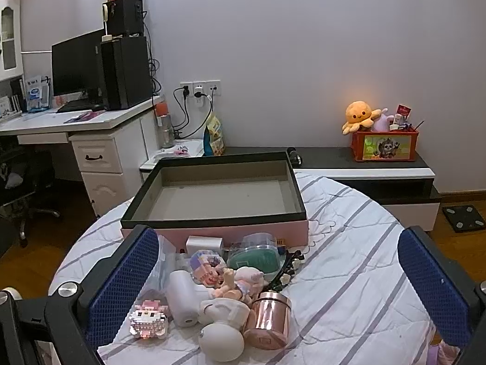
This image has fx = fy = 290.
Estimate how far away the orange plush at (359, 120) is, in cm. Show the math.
Physical size ≈ 14.5 cm
Edges: (345, 113), (371, 126)
Size in pixels = sqrt((371 - 345)^2 + (126 - 113)^2) = 29 px
Depth = focal length * physical size / size in pixels = 290 * 14.5 / 29 = 145.0 cm
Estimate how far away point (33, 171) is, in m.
1.371
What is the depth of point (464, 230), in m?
1.347
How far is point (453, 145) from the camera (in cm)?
152.6
